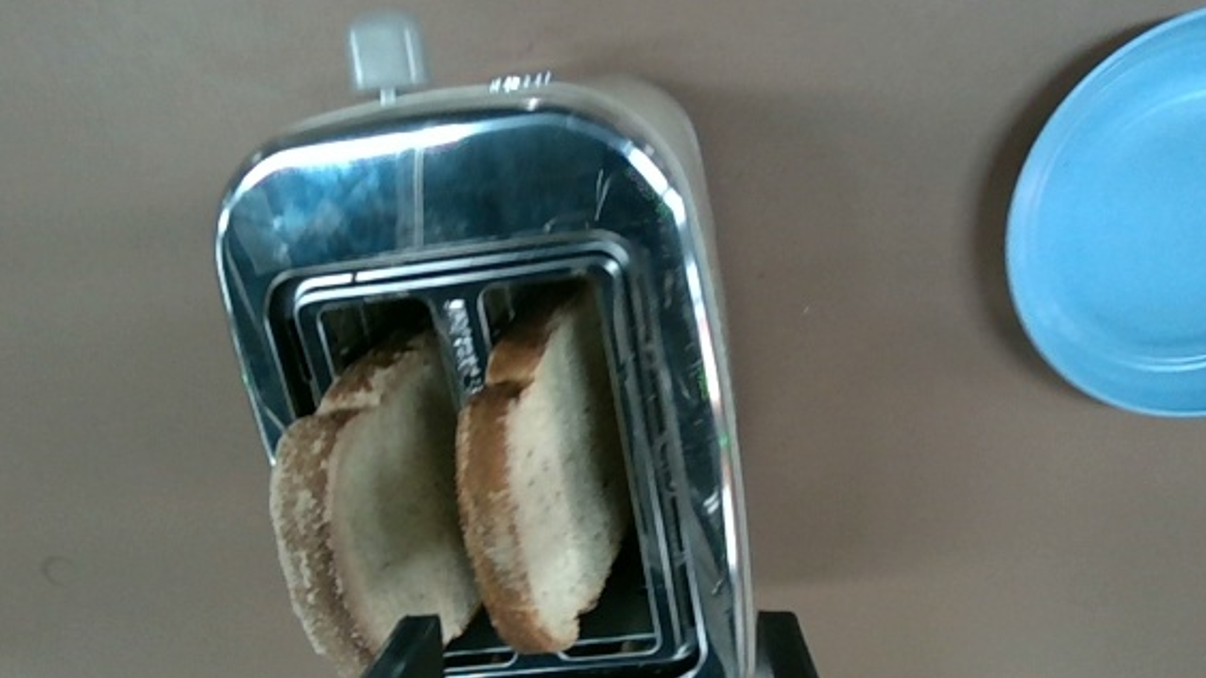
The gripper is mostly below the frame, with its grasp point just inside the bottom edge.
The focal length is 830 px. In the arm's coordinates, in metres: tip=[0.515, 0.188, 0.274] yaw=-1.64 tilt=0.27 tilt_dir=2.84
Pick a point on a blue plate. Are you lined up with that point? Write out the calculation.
Blue plate: at (1170, 202)
Spot straight below the gripper: (640, 420)
Gap right in the picture ≈ 0.246 m
Gap up in the picture ≈ 0.036 m
Picture right, in the arm's axes = (cos(yaw), sin(yaw)) = (cos(-1.64), sin(-1.64)) = (-0.069, -0.998)
Picture up, in the arm's axes = (-sin(yaw), cos(yaw)) = (0.998, -0.069)
Move = gap right × picture right + gap up × picture up = 0.246 × (-0.069, -0.998) + 0.036 × (0.998, -0.069) = (0.019, -0.248) m
Target = tip + move = (0.515, 0.188) + (0.019, -0.248) = (0.534, -0.060) m
Length of the move = √(0.019² + (-0.248)²) = 0.249 m
Lined up (within 0.02 m)? 0.249 ≥ 0.02, so no
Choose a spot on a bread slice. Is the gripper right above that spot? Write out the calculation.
Bread slice: at (544, 495)
Spot straight below the gripper: (640, 420)
Gap right in the picture ≈ -0.026 m
Gap up in the picture ≈ -0.012 m
Picture right, in the arm's axes = (cos(yaw), sin(yaw)) = (cos(-1.64), sin(-1.64)) = (-0.069, -0.998)
Picture up, in the arm's axes = (-sin(yaw), cos(yaw)) = (0.998, -0.069)
Move = gap right × picture right + gap up × picture up = -0.026 × (-0.069, -0.998) + (-0.012) × (0.998, -0.069) = (-0.010, 0.027) m
Target = tip + move = (0.515, 0.188) + (-0.010, 0.027) = (0.505, 0.215) m
Length of the move = √((-0.010)² + 0.027²) = 0.029 m
Lined up (within 0.02 m)? 0.029 ≥ 0.02, so no
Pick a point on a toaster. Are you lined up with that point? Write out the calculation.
Toaster: at (411, 210)
Spot straight below the gripper: (640, 420)
Gap right in the picture ≈ -0.065 m
Gap up in the picture ≈ 0.069 m
Picture right, in the arm's axes = (cos(yaw), sin(yaw)) = (cos(-1.64), sin(-1.64)) = (-0.069, -0.998)
Picture up, in the arm's axes = (-sin(yaw), cos(yaw)) = (0.998, -0.069)
Move = gap right × picture right + gap up × picture up = -0.065 × (-0.069, -0.998) + 0.069 × (0.998, -0.069) = (0.073, 0.060) m
Target = tip + move = (0.515, 0.188) + (0.073, 0.060) = (0.588, 0.248) m
Length of the move = √(0.073² + 0.060²) = 0.094 m
Lined up (within 0.02 m)? 0.094 ≥ 0.02, so no
